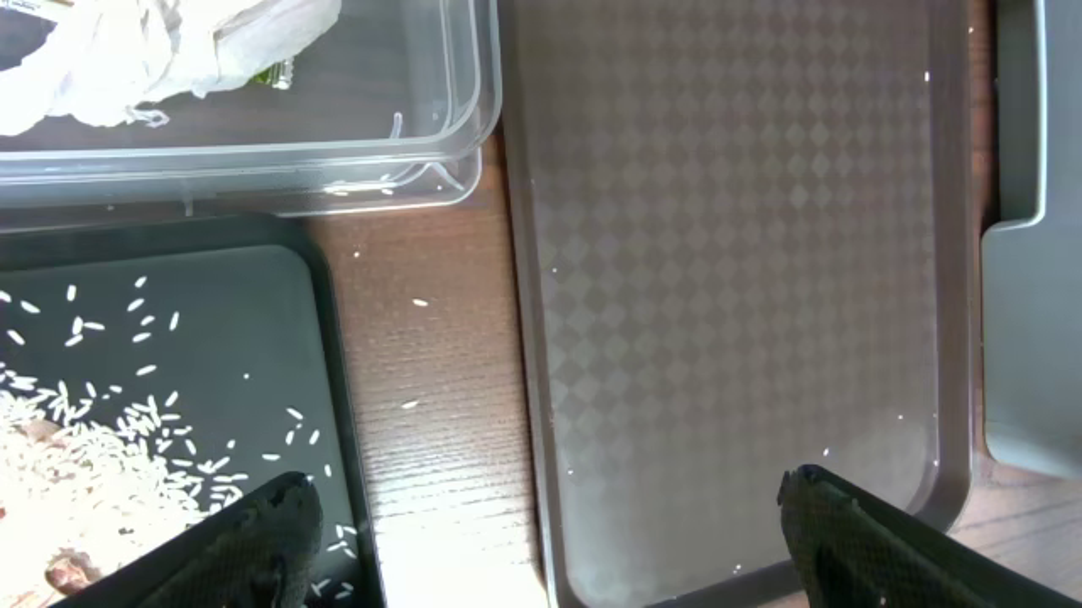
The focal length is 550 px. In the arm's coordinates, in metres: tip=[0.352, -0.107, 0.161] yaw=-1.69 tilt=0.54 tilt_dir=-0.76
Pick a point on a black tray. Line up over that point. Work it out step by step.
Black tray: at (249, 362)
Where the gripper would land: (419, 364)
Offset right in the image ≈ -0.070 m
Offset up in the image ≈ 0.005 m
Image right, in the arm's axes = (cos(yaw), sin(yaw)) = (cos(-1.69), sin(-1.69)) = (-0.119, -0.993)
Image up, in the arm's axes = (-sin(yaw), cos(yaw)) = (0.993, -0.119)
Move = offset right · image right + offset up · image up = -0.070 · (-0.119, -0.993) + 0.005 · (0.993, -0.119) = (0.013, 0.069) m
Goal = tip + move = (0.352, -0.107) + (0.013, 0.069) = (0.365, -0.038) m
Distance to move = √(0.013² + 0.069²) = 0.070 m
Lined up already (within 0.02 m)? 0.070 ≥ 0.02, so no
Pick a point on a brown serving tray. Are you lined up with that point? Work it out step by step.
Brown serving tray: at (737, 129)
Where the gripper would land: (419, 364)
Offset right in the image ≈ 0.170 m
Offset up in the image ≈ 0.125 m
Image right, in the arm's axes = (cos(yaw), sin(yaw)) = (cos(-1.69), sin(-1.69)) = (-0.119, -0.993)
Image up, in the arm's axes = (-sin(yaw), cos(yaw)) = (0.993, -0.119)
Move = offset right · image right + offset up · image up = 0.170 · (-0.119, -0.993) + 0.125 · (0.993, -0.119) = (0.104, -0.184) m
Goal = tip + move = (0.352, -0.107) + (0.104, -0.184) = (0.456, -0.291) m
Distance to move = √(0.104² + (-0.184)²) = 0.211 m
Lined up (within 0.02 m)? 0.211 ≥ 0.02, so no
